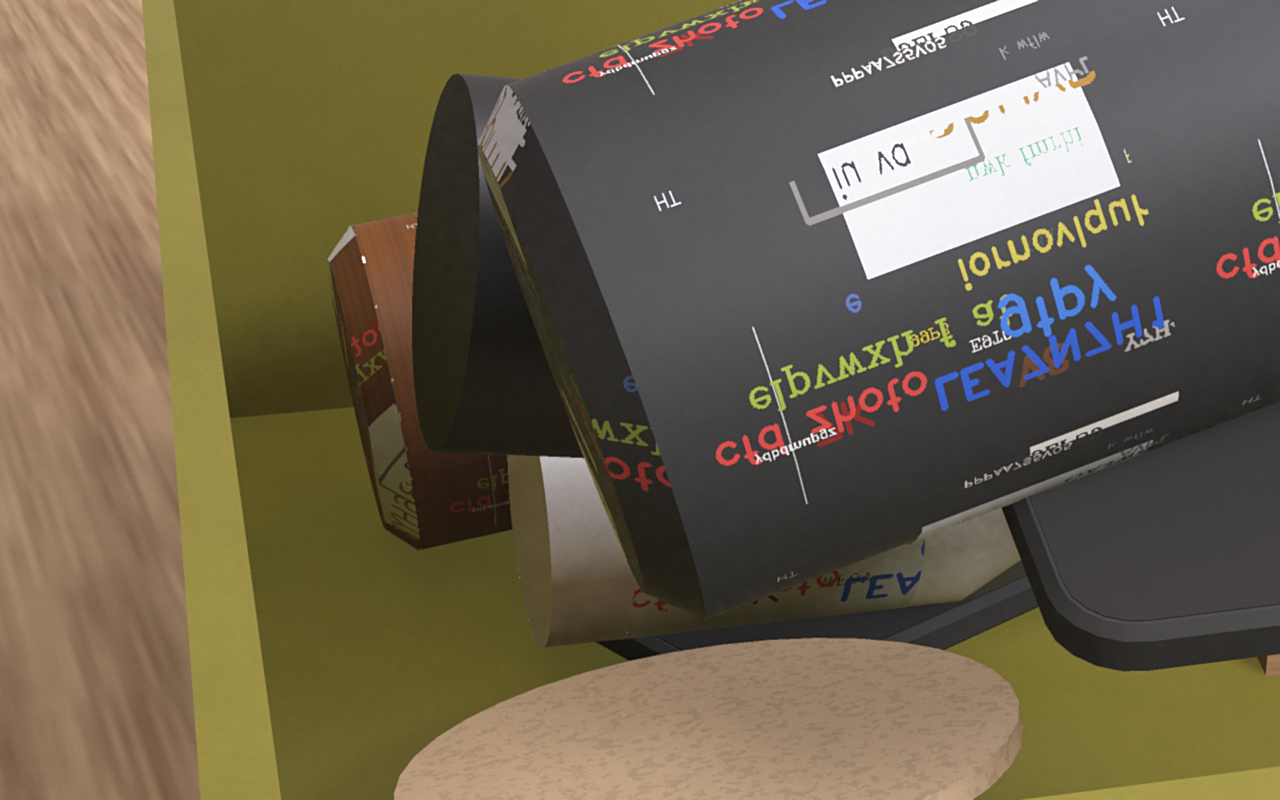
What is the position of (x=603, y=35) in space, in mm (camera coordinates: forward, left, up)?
(550, 9, 87)

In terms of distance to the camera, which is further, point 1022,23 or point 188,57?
point 188,57

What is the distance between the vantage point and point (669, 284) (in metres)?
0.266

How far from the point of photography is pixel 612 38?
551 millimetres

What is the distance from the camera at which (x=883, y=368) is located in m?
0.270

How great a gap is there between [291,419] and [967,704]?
0.817ft

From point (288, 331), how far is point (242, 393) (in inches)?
0.76

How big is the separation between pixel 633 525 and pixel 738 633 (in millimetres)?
165

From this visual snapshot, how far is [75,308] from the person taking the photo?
65.3 centimetres

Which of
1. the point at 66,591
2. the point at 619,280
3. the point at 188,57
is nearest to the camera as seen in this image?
the point at 619,280

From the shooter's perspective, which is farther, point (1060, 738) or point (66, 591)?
point (66, 591)

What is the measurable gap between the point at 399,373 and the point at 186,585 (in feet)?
0.782

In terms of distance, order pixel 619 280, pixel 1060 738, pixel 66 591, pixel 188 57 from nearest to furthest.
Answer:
pixel 619 280
pixel 1060 738
pixel 66 591
pixel 188 57

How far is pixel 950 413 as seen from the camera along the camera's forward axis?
0.275 meters

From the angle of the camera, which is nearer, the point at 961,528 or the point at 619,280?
the point at 619,280

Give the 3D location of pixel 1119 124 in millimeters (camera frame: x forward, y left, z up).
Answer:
(270, -56, 32)

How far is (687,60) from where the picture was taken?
0.922ft

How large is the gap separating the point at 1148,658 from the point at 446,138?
0.147 metres

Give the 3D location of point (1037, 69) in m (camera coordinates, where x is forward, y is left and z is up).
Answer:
(0.271, -0.047, 0.039)

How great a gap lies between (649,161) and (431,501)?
0.666 feet

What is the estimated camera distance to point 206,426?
252 mm

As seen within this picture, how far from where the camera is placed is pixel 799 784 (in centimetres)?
33.7

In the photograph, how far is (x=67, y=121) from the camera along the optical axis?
0.846 meters
